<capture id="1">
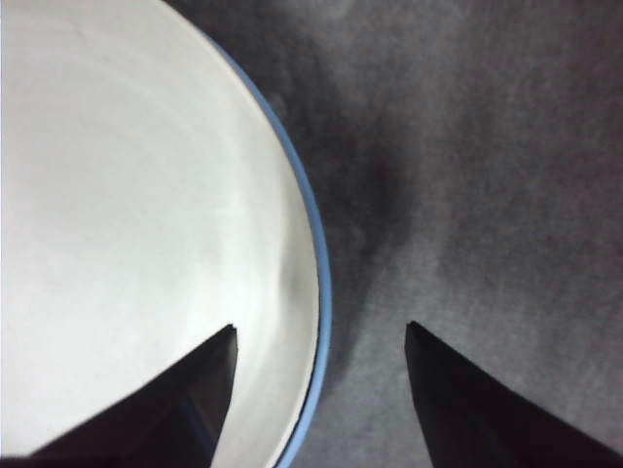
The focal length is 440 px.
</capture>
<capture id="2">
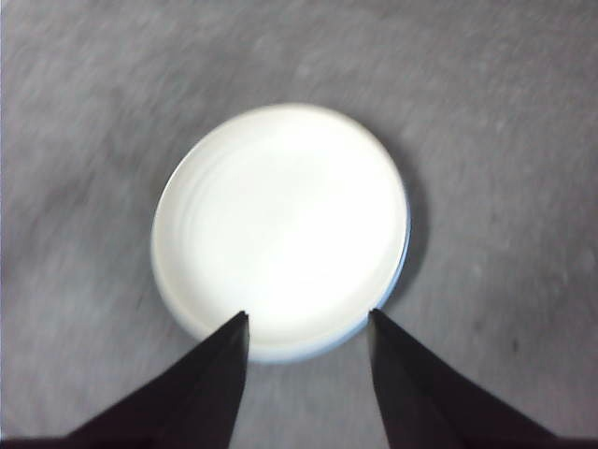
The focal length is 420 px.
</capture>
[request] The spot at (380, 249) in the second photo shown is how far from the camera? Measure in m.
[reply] 0.308 meters
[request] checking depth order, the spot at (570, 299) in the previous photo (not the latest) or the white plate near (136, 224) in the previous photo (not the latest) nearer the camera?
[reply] the spot at (570, 299) in the previous photo (not the latest)
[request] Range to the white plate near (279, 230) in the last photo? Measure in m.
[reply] 0.347 meters
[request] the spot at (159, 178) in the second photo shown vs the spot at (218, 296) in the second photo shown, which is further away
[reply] the spot at (159, 178) in the second photo shown
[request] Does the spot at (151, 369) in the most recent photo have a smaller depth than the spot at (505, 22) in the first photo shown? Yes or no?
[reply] no
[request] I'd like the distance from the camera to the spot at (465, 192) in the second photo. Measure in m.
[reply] 0.317 meters
